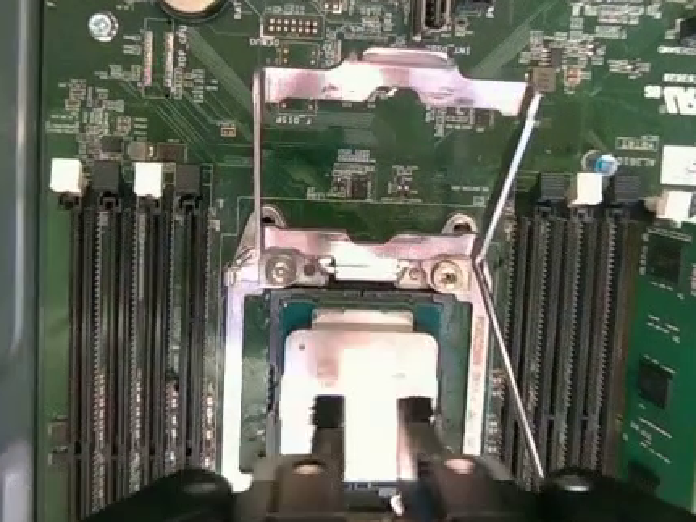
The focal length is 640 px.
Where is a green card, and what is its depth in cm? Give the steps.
Location: (675, 378)
Edges: (658, 477), (683, 227)
Apparent span = √((683 − 658)² + (477 − 227)²) = 251 px
True span ≈ 6.8 cm
Depth = focal length × true span / apparent span = 640 × 6.8 / 251 = 17.3 cm
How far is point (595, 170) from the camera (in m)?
0.185
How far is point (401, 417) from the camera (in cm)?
14.6
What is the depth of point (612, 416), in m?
0.187
